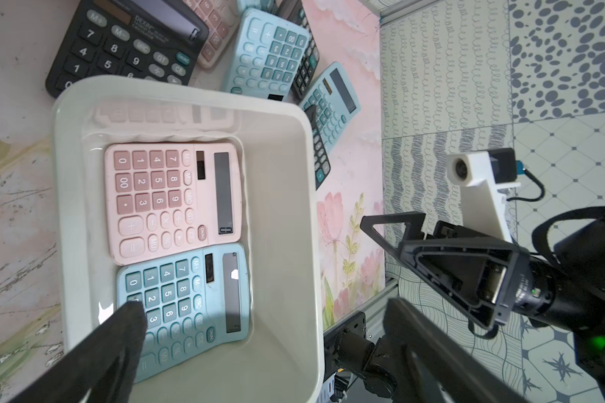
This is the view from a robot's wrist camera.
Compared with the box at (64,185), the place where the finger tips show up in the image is lower.
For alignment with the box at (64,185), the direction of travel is left.
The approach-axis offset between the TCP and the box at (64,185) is 5.8 cm.
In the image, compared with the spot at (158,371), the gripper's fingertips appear higher.
